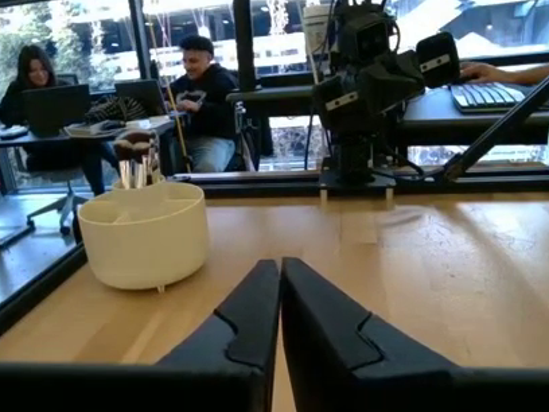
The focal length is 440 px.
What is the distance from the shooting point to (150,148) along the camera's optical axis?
0.520 m

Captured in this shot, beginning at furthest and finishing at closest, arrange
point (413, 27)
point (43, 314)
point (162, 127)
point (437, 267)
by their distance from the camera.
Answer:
point (413, 27)
point (162, 127)
point (437, 267)
point (43, 314)

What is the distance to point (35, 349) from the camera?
0.401m

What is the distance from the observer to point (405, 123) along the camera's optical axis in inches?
38.48

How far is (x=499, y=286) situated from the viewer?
0.466 metres

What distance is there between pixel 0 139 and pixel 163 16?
1640 millimetres

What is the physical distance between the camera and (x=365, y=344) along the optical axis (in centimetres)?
6.4

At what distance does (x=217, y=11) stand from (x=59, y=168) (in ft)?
5.314

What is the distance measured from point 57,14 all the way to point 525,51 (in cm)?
346.5

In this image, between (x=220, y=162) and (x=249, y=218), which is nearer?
(x=249, y=218)

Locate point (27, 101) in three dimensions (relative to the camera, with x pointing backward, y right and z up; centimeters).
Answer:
(-219.0, -130.6, 55.1)

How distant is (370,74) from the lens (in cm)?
55.3

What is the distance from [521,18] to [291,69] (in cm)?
154.7

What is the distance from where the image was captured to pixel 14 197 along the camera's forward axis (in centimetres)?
357.1

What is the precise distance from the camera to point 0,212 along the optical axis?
332.3cm

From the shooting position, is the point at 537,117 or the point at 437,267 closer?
the point at 437,267

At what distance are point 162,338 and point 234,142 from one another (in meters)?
2.369

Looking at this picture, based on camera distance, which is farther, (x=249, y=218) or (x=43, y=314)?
(x=249, y=218)

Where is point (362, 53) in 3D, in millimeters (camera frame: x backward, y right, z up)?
(-574, 113, 198)

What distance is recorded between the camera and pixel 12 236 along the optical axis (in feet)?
9.613

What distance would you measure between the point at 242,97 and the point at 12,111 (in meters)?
2.370

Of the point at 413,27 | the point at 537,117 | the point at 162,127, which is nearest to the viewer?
the point at 537,117

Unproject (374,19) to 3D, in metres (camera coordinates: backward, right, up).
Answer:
(-0.573, 0.129, 0.242)
